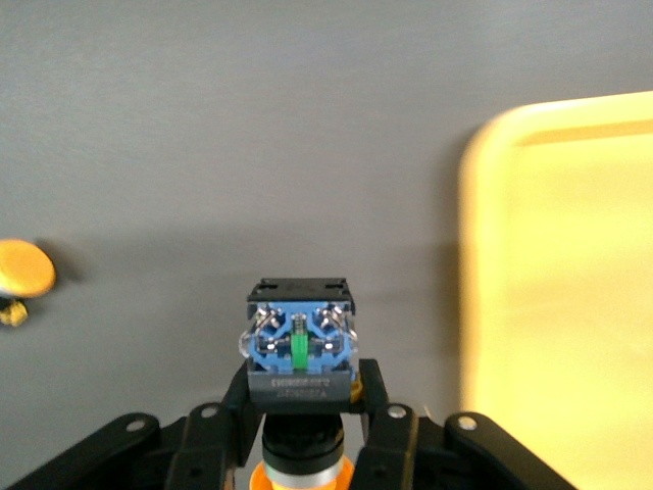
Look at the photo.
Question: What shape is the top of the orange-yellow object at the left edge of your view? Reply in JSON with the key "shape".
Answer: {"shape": "round"}

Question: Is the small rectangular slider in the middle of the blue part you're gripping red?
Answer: No, the slider in the middle of the blue part is green.

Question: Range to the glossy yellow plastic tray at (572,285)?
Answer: about 25.5 centimetres

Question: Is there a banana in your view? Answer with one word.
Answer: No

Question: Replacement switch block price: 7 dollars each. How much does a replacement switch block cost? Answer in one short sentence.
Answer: A replacement switch block costs 7 dollars.

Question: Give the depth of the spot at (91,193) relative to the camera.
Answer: about 24.9 centimetres

